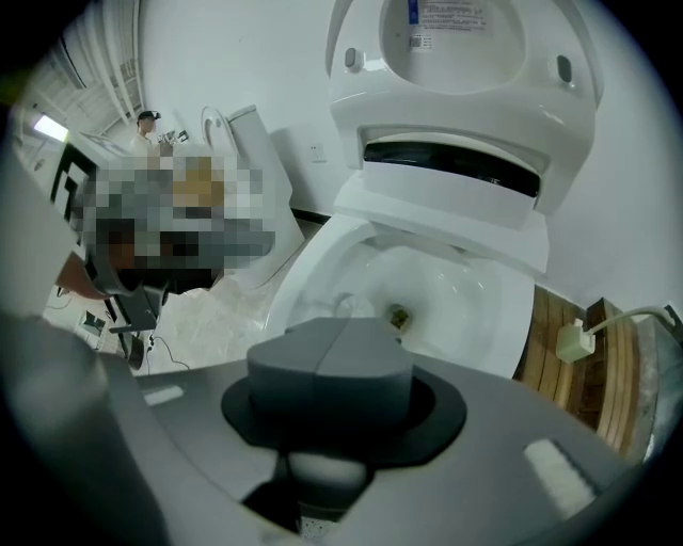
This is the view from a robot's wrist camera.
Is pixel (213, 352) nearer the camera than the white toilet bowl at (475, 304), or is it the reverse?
The white toilet bowl at (475, 304).
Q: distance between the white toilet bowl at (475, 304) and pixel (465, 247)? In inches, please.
4.4 inches.
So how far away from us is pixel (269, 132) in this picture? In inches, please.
23.3 inches.
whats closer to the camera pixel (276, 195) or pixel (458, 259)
Pixel (458, 259).
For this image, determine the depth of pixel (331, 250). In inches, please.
11.6 inches.
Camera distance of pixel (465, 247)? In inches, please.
8.7 inches.
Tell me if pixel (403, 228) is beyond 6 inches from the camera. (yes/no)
Yes.
